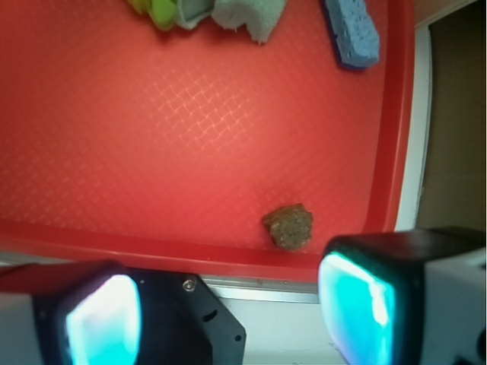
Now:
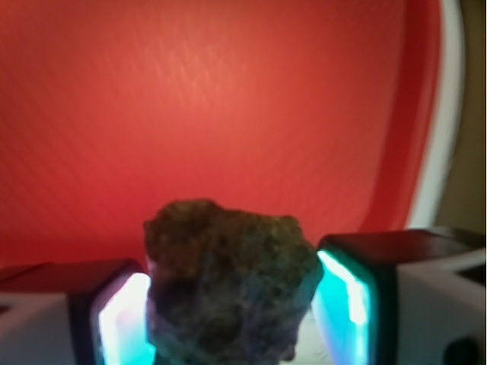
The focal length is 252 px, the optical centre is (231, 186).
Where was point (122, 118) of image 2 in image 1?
[199, 144]
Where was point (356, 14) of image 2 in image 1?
[353, 73]
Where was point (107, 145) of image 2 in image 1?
[188, 163]
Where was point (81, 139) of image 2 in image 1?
[171, 158]
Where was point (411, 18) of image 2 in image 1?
[392, 74]
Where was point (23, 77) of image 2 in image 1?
[131, 115]
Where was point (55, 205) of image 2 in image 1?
[149, 204]
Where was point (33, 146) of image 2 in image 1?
[136, 162]
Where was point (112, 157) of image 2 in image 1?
[191, 170]
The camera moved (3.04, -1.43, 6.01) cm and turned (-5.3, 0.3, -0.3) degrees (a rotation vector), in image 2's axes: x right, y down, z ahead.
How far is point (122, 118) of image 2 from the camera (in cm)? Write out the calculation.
Match in image 1: (199, 144)
Lens distortion: small
Corrected for the turn = (199, 144) rotated by (5.3, -0.3, 0.3) degrees = (197, 119)
Disparity in x = 197 − 122 = 75 px
Pixels from centre = 197 − 231 = -34 px
Depth = (focal length × move right − pixels from centre × move ahead) / disparity = (252 × 3.04 − (-34) × 6.01) / 75 = (766.08 − (-204.34)) / 75 = 970.42 / 75 = 12.9 cm
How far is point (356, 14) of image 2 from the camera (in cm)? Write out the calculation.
Match in image 1: (353, 73)
Lens distortion: too large to triangulate
Depth by eye ≈ 12.9 cm
